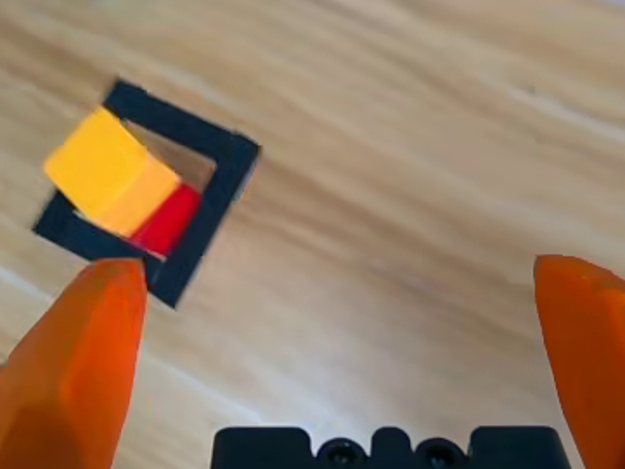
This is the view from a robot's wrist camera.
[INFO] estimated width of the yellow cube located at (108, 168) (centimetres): 5
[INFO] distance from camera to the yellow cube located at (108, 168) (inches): 12
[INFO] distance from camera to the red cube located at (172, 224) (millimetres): 361
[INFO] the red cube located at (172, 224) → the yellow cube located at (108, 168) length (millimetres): 65
